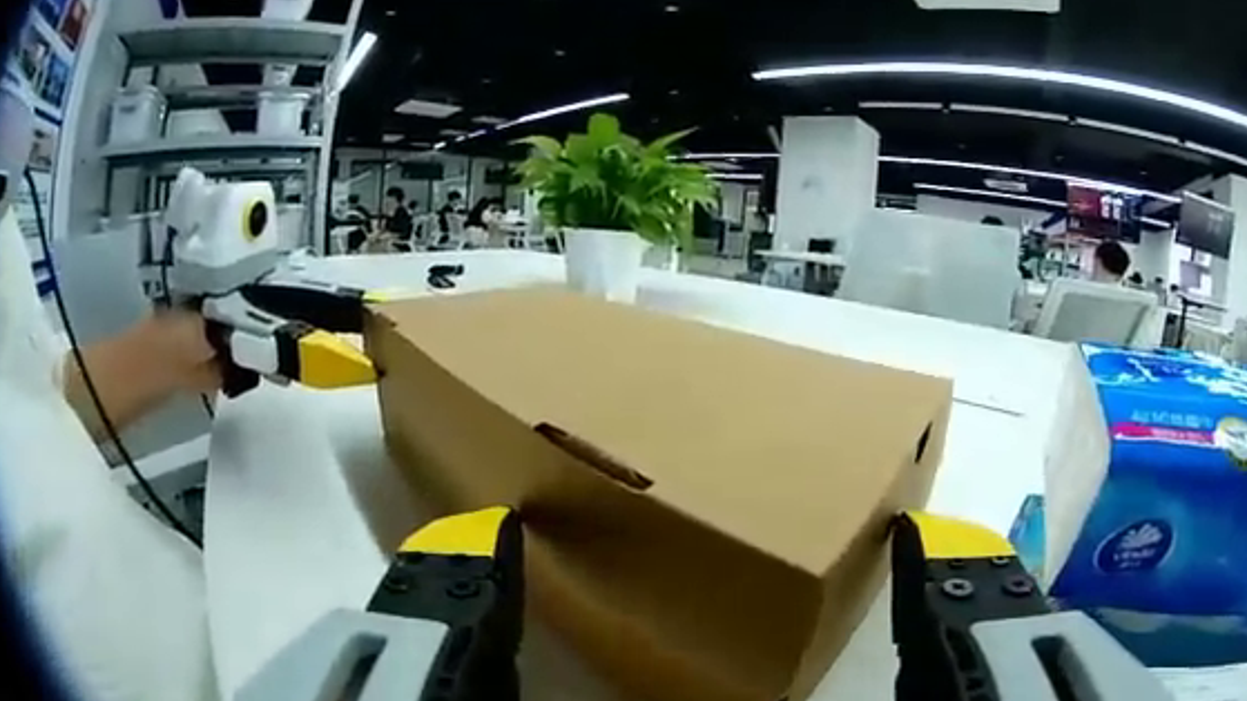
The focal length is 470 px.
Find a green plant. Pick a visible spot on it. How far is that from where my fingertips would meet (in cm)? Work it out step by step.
Where the fingertips would meet: pixel (730, 497), depth ≈ 12.8 cm
Green plant: pixel (601, 179), depth ≈ 76.3 cm
Ahead = object depth - fingertip depth = 76.3 - 12.8 = 63.5 cm
Right of the fingertips ≈ -16.3 cm
Down from the fingertips ≈ -26.7 cm
Total distance = √(ahead² + right² + down²) = √(63.5² + (-16.3)² + (-26.7)²) = 70.8 cm
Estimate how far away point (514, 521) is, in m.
0.107
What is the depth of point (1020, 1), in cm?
178.0
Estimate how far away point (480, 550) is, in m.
0.083
